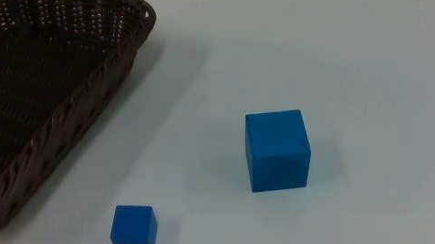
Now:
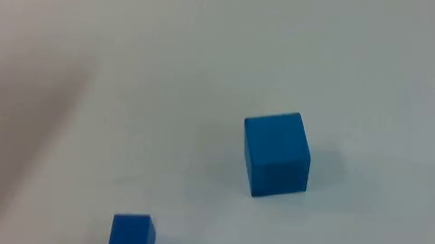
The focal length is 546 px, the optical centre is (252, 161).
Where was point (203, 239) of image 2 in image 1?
[204, 231]
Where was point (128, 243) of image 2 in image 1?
[130, 233]
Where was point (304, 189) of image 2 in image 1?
[304, 185]
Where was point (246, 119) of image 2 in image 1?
[247, 115]
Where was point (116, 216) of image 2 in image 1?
[118, 207]
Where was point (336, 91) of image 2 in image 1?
[335, 93]
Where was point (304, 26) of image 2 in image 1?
[304, 32]
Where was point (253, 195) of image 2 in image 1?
[253, 190]
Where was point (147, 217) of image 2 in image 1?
[149, 209]
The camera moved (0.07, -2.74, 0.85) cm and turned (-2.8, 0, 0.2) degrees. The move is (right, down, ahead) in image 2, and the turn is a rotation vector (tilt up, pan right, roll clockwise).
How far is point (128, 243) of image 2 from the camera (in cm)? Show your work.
In image 1: (130, 233)
Lens distortion: small
Without the rotation = (130, 233) rotated by (2.8, 0, -0.2) degrees = (131, 206)
Parallax in y = 206 - 243 = -37 px
Pixels from centre = 206 - 161 = 45 px
Depth = (focal length × move down - pixels from centre × move ahead) / parallax = (546 × (-2.74) - 45 × 0.85) / (-37) = (-1496.04 - 38.25) / (-37) = -1534.29 / (-37) = 41.5 cm
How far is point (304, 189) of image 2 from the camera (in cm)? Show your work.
In image 1: (304, 185)
Lens distortion: small
Without the rotation = (304, 185) rotated by (2.8, 0, -0.2) degrees = (304, 158)
Parallax in y = 158 - 189 = -31 px
Pixels from centre = 158 - 161 = -3 px
Depth = (focal length × move down - pixels from centre × move ahead) / parallax = (546 × (-2.74) - (-3) × 0.85) / (-31) = (-1496.04 - (-2.55)) / (-31) = -1493.49 / (-31) = 48.2 cm
